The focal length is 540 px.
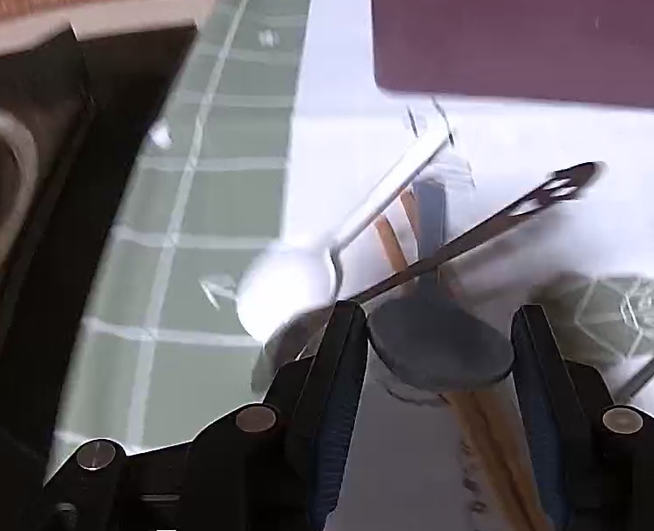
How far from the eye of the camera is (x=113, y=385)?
0.190 m

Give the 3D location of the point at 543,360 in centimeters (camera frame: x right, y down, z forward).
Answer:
(3.9, 1.9, 9.4)

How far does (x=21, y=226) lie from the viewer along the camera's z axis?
0.771 ft

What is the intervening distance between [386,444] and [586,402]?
0.338ft

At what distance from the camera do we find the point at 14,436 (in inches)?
7.05

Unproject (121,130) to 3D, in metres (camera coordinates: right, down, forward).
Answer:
(-0.118, -0.070, 0.282)

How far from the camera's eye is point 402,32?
25.2 centimetres

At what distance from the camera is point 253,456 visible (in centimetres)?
7.8

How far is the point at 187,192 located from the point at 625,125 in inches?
9.27

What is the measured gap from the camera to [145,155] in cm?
26.7

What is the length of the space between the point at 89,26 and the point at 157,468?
40.2 centimetres

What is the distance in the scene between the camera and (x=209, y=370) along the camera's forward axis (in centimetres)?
19.6

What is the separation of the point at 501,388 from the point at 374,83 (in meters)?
0.187

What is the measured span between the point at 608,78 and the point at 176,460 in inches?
10.89

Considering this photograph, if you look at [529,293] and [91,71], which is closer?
[529,293]

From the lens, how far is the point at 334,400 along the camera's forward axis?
0.092 meters

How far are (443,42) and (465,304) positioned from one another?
0.453 ft

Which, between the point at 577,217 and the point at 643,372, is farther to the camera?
the point at 577,217

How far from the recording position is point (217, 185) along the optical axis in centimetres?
25.2

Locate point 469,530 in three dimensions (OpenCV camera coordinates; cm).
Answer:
(4.0, 8.6, 15.3)

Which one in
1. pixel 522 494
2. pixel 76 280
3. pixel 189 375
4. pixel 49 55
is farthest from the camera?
pixel 49 55

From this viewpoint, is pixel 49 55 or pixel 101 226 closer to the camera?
pixel 101 226

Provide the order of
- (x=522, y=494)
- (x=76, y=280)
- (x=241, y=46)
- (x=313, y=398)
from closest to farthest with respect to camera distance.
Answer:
(x=313, y=398) → (x=522, y=494) → (x=76, y=280) → (x=241, y=46)
